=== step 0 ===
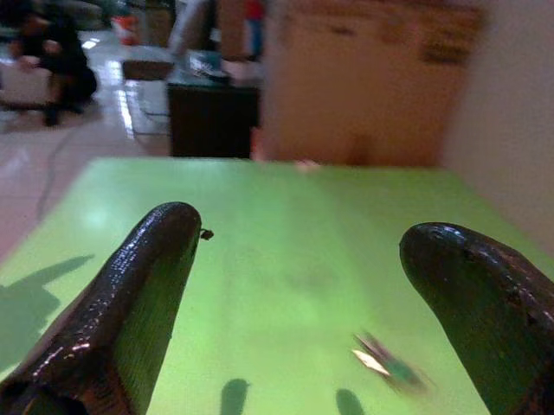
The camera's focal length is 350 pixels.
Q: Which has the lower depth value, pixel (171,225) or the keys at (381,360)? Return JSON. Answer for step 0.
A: {"value": "pixel (171,225)"}
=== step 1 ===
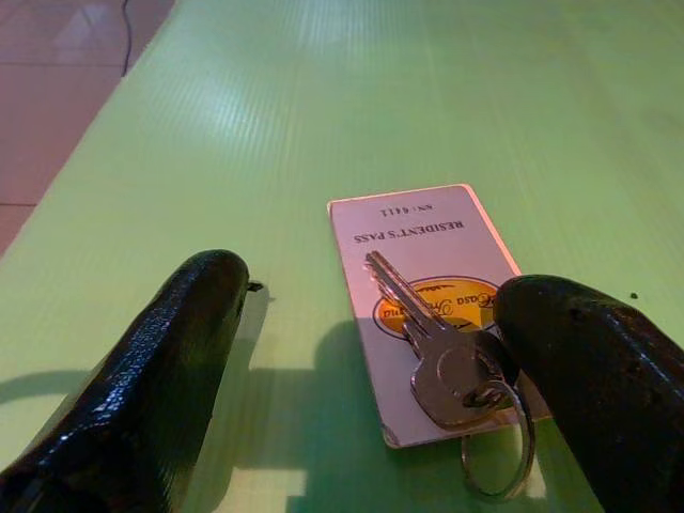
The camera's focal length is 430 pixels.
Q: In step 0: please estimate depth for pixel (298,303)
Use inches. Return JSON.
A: {"value_in": 13.3}
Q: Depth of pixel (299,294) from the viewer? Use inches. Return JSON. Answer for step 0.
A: {"value_in": 13.7}
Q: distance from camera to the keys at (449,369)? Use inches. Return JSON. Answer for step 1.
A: {"value_in": 3.8}
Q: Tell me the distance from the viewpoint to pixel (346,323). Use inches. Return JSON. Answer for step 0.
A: {"value_in": 12.6}
